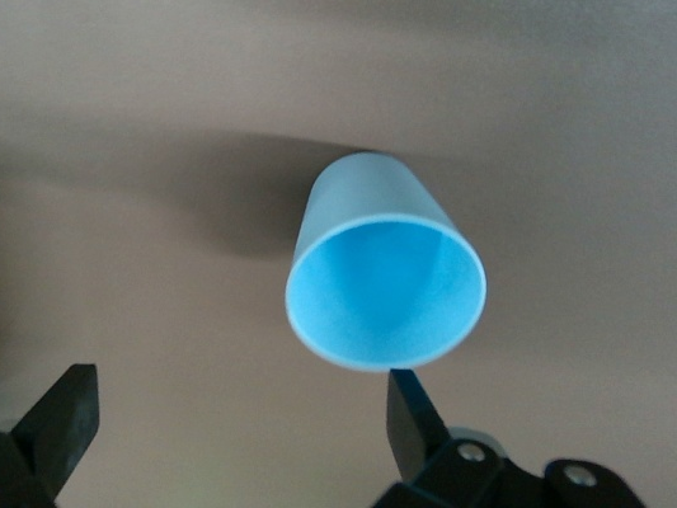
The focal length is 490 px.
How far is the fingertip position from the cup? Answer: 9.9 cm
